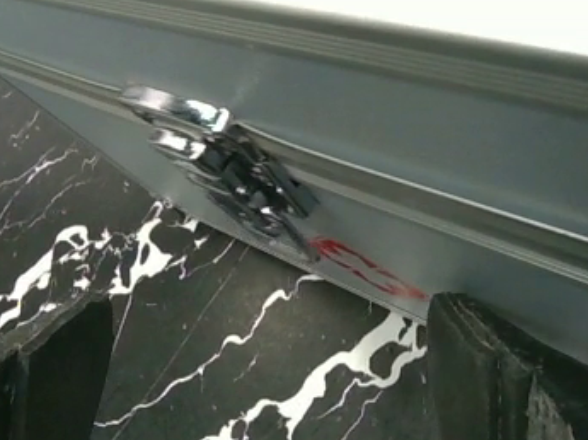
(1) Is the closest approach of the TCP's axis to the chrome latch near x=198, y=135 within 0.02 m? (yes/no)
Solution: No
